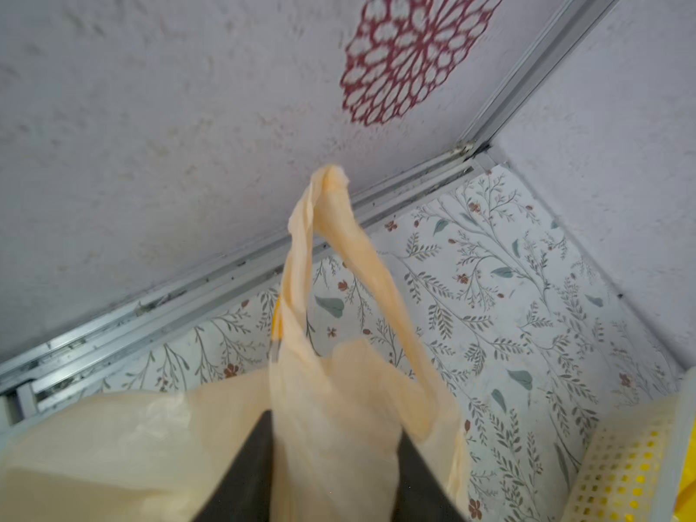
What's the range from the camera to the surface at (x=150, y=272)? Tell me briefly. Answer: The surface at (x=150, y=272) sits 29.0 cm from the camera.
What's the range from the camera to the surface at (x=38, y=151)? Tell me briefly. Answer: The surface at (x=38, y=151) sits 15.1 cm from the camera.
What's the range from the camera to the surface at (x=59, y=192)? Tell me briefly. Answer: The surface at (x=59, y=192) sits 17.6 cm from the camera.
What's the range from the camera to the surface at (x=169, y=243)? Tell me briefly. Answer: The surface at (x=169, y=243) sits 27.8 cm from the camera.
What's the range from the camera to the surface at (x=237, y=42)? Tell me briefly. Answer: The surface at (x=237, y=42) sits 17.0 cm from the camera.
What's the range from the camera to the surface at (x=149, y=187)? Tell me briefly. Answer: The surface at (x=149, y=187) sits 21.6 cm from the camera.
